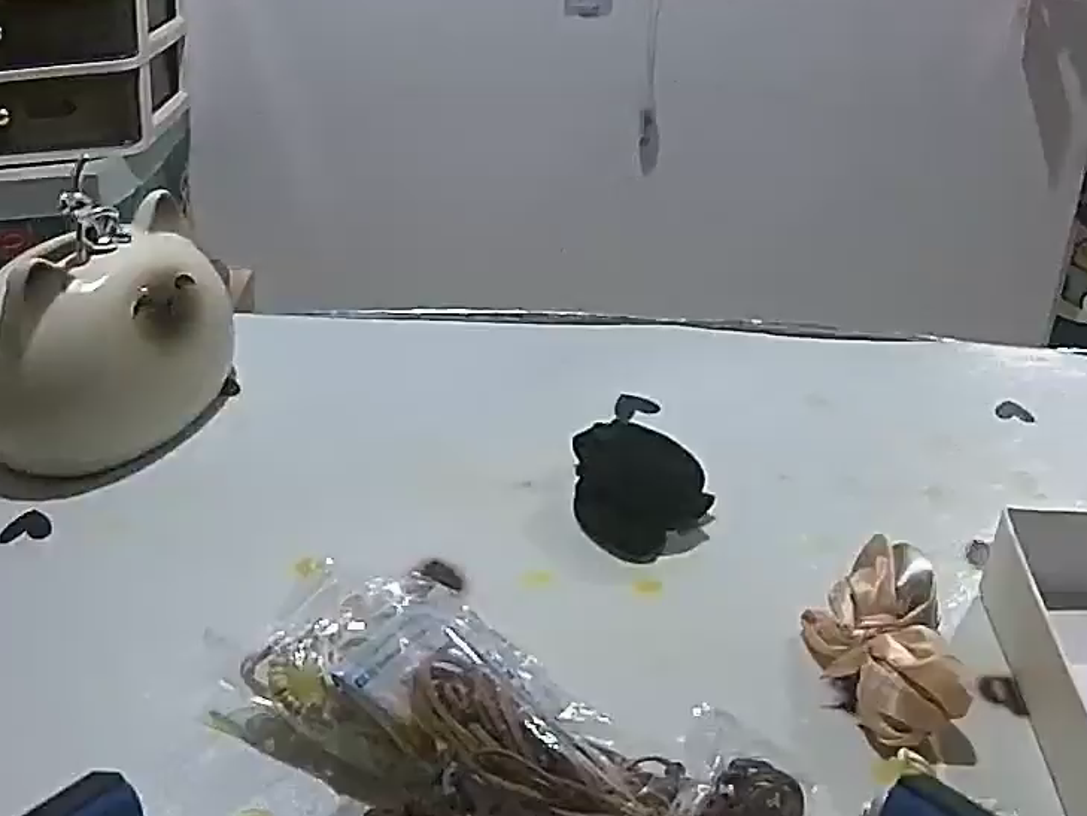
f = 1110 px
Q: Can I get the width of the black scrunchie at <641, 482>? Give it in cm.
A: About 6.4 cm.
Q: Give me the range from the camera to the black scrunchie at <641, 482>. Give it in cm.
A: Around 54.7 cm.
